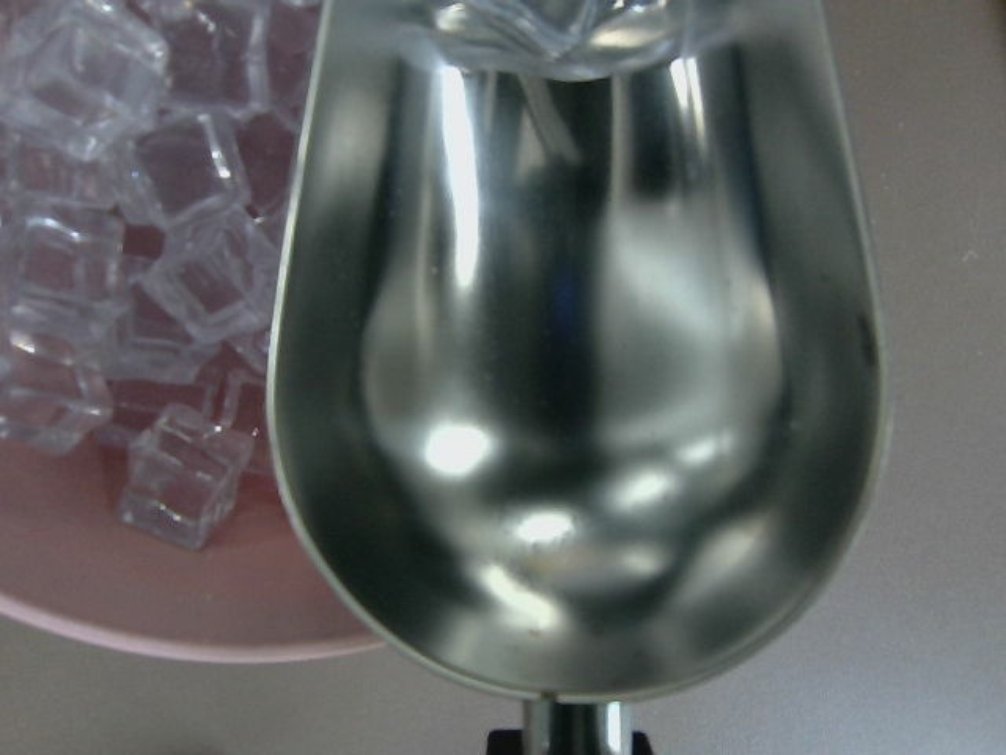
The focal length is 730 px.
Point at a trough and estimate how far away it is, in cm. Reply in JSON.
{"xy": [574, 392], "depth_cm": 13.5}
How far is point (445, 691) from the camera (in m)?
0.252
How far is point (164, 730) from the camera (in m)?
0.241
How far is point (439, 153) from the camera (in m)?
0.139
